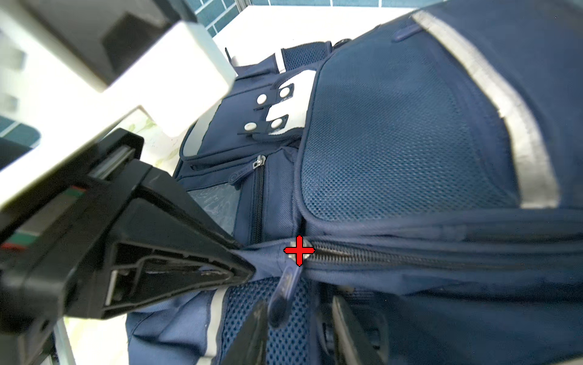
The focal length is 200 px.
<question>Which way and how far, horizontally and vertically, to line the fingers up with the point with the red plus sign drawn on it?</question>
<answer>0.1 inches to the right / 0.5 inches up</answer>
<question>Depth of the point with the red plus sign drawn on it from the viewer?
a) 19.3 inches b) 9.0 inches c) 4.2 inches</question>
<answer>c)</answer>
